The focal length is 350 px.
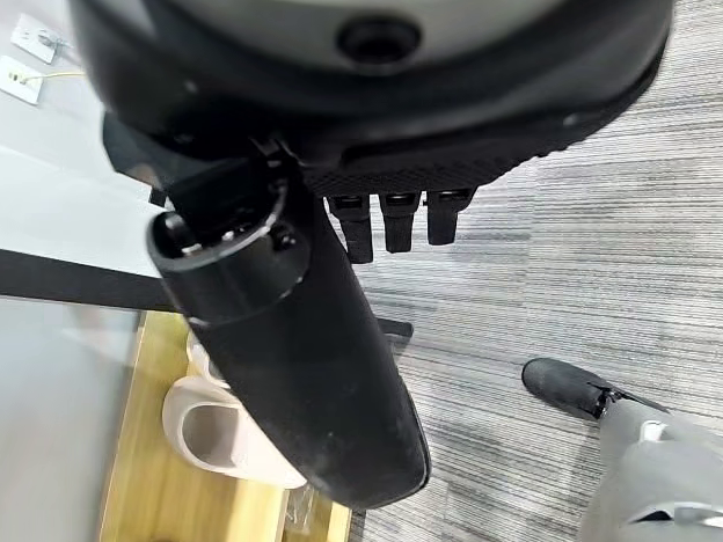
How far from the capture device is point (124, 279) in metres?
0.236

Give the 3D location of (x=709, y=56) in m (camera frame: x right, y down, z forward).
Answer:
(0.522, -0.322, 0.525)

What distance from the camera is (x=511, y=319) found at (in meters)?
0.586

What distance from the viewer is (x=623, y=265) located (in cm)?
53.9

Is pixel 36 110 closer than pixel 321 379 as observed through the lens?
No

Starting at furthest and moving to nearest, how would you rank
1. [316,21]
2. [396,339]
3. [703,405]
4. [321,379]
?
[396,339] → [703,405] → [321,379] → [316,21]

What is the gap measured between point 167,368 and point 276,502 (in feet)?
0.736

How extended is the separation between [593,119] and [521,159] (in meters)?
0.012

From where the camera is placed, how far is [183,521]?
44.9 cm

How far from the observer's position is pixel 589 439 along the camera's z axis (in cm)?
51.6

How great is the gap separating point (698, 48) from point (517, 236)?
380 mm

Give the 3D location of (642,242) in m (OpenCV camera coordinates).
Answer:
(0.423, -0.043, 0.535)

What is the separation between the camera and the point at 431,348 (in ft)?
2.088

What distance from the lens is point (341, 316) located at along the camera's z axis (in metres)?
0.066

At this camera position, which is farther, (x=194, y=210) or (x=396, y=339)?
(x=396, y=339)

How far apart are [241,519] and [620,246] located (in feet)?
2.128

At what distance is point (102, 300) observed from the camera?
0.734 ft

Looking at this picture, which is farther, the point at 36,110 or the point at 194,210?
the point at 36,110

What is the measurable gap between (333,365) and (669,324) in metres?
0.624

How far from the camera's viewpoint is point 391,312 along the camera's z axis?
680 millimetres

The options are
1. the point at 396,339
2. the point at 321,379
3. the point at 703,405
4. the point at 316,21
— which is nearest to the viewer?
the point at 316,21

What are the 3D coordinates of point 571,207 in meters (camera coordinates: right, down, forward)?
(0.343, -0.103, 0.580)

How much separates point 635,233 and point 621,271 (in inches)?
2.43
